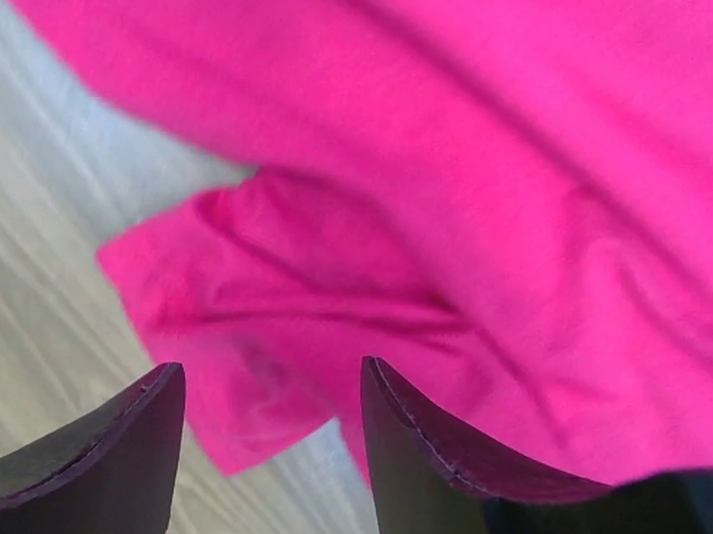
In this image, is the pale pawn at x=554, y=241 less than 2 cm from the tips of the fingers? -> I don't see a pale pawn.
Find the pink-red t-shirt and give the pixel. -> x=274, y=323
